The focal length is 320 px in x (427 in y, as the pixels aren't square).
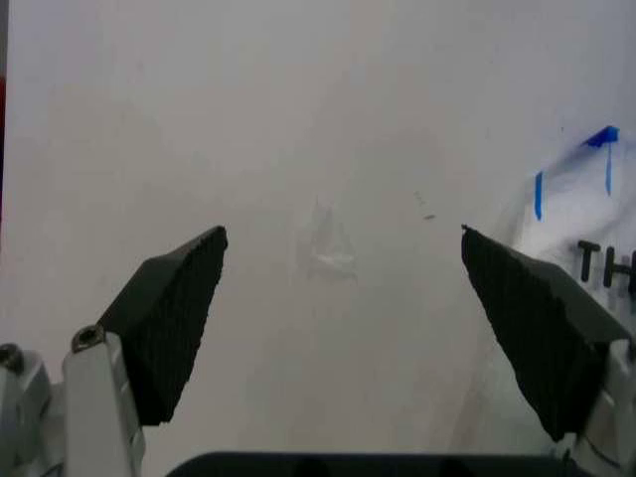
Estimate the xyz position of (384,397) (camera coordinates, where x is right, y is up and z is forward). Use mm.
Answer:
(85, -148, 402)

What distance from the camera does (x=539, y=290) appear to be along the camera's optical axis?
0.089m

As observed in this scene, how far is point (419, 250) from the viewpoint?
37.4cm

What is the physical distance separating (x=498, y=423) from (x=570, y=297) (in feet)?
0.918

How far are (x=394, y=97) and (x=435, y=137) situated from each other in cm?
5.7

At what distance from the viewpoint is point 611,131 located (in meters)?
0.322

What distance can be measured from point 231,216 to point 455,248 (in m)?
0.267

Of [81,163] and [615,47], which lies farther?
[81,163]

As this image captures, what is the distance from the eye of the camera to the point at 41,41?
0.390m

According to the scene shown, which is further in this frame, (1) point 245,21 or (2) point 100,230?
(2) point 100,230

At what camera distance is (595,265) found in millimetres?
301

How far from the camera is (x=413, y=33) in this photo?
0.342m

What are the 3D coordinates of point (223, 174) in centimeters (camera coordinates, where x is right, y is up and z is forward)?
(-11.2, 5.9, 38.8)

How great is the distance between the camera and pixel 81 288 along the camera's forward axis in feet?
1.414

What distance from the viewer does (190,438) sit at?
44.2 centimetres

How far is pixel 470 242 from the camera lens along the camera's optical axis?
122 mm

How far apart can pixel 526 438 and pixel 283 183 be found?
31.7 cm

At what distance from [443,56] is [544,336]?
314 millimetres

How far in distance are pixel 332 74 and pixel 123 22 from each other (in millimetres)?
251

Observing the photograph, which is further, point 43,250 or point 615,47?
point 43,250

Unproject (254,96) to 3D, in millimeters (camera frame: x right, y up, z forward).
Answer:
(-71, 124, 370)
